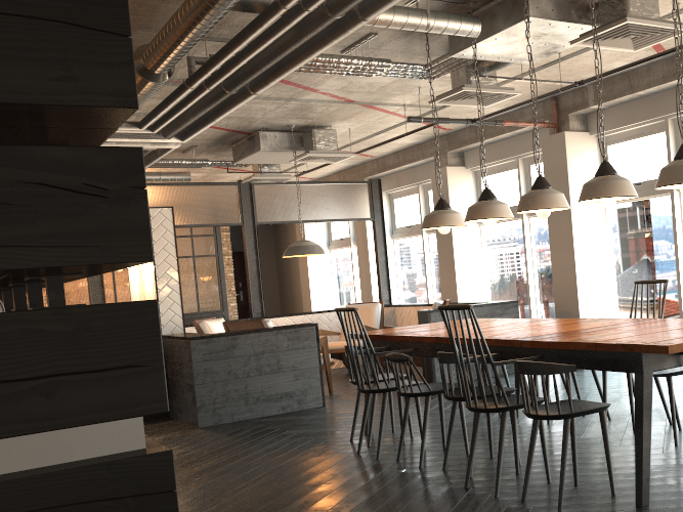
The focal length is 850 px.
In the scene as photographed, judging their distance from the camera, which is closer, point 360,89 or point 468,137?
point 360,89

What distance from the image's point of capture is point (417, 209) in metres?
13.8

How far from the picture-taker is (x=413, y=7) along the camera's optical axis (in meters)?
6.22

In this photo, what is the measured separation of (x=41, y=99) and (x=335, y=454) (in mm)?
4308

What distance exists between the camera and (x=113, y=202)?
2.35 metres

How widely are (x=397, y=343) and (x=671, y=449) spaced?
2190mm

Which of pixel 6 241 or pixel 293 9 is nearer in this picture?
pixel 6 241

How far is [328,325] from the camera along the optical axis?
490 inches

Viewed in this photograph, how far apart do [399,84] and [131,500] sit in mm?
6837

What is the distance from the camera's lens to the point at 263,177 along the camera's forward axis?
41.0 ft

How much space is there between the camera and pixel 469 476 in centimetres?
470

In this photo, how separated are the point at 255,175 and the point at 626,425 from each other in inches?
305

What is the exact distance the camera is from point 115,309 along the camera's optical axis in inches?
91.8

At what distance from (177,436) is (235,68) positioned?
10.9 ft

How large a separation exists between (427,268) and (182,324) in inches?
196

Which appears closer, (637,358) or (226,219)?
(637,358)

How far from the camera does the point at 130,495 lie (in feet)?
7.60

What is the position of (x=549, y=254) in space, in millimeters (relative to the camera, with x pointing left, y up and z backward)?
(-2582, 33, -10564)

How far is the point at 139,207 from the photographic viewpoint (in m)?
2.37

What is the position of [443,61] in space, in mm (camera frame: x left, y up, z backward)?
(-823, 1574, -7013)

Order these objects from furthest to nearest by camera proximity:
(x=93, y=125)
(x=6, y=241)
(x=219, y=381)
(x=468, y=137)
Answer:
(x=468, y=137) > (x=219, y=381) > (x=93, y=125) > (x=6, y=241)

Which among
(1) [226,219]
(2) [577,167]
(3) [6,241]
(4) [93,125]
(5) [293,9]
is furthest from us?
(1) [226,219]

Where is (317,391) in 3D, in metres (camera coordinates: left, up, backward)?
(0.20, -1.33, -8.67)
